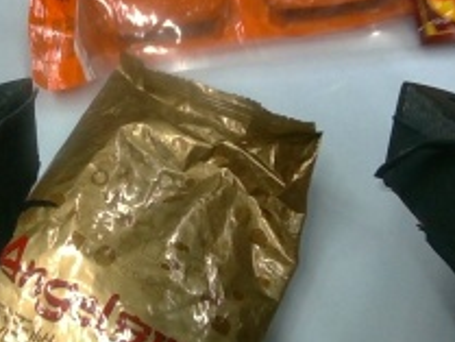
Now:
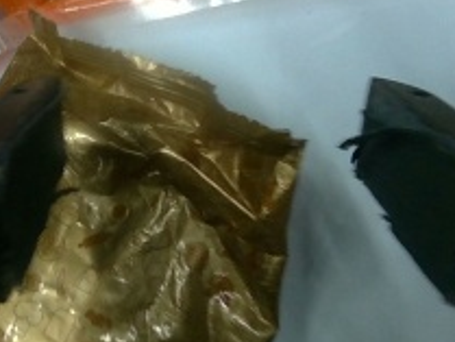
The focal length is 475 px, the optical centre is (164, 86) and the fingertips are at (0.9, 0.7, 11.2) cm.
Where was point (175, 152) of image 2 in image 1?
[232, 144]
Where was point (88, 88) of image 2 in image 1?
[162, 105]
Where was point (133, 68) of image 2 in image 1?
[200, 92]
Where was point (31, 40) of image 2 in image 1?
[118, 71]
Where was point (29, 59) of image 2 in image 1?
[121, 83]
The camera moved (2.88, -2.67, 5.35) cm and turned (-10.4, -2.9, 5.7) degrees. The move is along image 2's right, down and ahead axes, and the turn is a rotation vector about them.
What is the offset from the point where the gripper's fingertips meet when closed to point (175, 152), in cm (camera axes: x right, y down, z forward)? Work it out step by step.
In image 1: (232, 144)
Lens distortion: small
Corrected for the turn = (232, 144) rotated by (10.4, 2.9, -5.7) degrees = (258, 49)
Parallax in y = 49 − 152 = -103 px
Pixels from centre = 49 − 86 = -37 px
Depth = (focal length × move down − pixels from centre × move ahead) / parallax = (475 × (-2.67) − (-37) × 5.35) / (-103) = (-1268.25 − (-197.95)) / (-103) = -1070.3 / (-103) = 10.4 cm
Right of the camera = (x − centre x) × depth / focal length = (175 − 164) × 10.4 / 475 = 0.2 cm
Down from the camera = (y − centre y) × depth / focal length = (152 − 86) × 10.4 / 475 = 1.4 cm
Offset = (right, down, depth) − fingertips = (0.2, 1.4, 10.4) − (0.9, 0.7, 11.2) = (-0.7, 0.7, -0.8) cm
Would the fingertips close on that exact spot? yes
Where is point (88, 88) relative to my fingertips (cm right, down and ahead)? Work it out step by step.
In image 1: (162, 105)
Lens distortion: small
Corrected for the turn = (162, 105) rotated by (10.4, 2.9, -5.7) degrees = (184, 17)
Parallax in x = 184 − 88 = 96 px
Pixels from centre = 184 − 164 = 20 px
Depth = (focal length × move right − pixels from centre × move ahead) / parallax = (475 × 2.88 − 20 × 5.35) / 96 = (1368 − 107) / 96 = 1261 / 96 = 13.1 cm
Right of the camera = (x − centre x) × depth / focal length = (88 − 164) × 13.1 / 475 = -2.1 cm
Down from the camera = (y − centre y) × depth / focal length = (88 − 86) × 13.1 / 475 = 0.1 cm
Offset = (right, down, depth) − fingertips = (-2.1, 0.1, 13.1) − (0.9, 0.7, 11.2) = (-3.0, -0.6, 1.9) cm
Would the fingertips close on that exact spot? no
